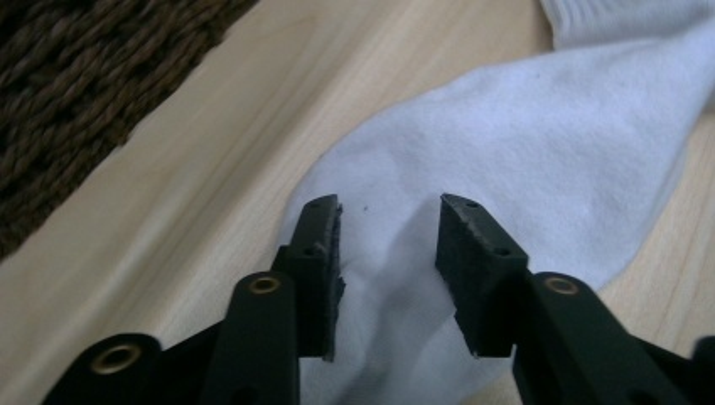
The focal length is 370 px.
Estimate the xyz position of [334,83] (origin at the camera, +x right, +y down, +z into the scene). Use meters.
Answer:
(-0.008, -0.044, 0.135)

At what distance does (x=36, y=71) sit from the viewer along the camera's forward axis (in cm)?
9.6

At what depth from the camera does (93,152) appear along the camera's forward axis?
0.392 ft

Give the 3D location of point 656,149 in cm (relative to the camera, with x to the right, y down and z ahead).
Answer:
(7.7, -1.4, 9.3)

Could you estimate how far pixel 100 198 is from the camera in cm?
12.2

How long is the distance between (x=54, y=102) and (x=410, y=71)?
0.112 metres

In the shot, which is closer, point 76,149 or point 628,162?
point 628,162

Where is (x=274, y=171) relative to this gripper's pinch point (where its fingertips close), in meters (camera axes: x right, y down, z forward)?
(-0.038, -0.018, 0.011)

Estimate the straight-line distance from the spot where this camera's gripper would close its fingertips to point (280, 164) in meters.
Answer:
0.043

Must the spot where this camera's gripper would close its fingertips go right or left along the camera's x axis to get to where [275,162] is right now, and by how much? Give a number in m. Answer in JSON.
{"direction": "left", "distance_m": 0.038}

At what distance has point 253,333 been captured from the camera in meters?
0.055

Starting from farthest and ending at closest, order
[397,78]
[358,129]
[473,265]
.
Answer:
[397,78] > [358,129] > [473,265]

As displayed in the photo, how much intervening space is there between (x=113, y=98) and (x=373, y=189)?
8.8 cm

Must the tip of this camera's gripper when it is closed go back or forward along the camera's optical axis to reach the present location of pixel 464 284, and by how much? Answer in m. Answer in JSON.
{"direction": "back", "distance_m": 0.034}

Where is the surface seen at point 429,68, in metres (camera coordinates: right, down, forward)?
(0.027, -0.050, 0.136)

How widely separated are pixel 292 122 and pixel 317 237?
6.6 cm

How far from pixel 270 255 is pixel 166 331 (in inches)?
1.48

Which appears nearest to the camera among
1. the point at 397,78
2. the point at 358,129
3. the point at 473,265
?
the point at 473,265

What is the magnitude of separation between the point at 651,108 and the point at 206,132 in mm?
135

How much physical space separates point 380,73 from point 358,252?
73mm

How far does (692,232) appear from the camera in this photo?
11.4 cm

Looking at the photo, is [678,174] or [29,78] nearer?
[29,78]

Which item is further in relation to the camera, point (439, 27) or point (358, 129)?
point (439, 27)

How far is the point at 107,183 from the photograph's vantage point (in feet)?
0.406

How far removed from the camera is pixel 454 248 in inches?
3.35

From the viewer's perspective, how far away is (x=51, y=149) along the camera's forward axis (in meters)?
0.108

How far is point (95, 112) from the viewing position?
113 millimetres
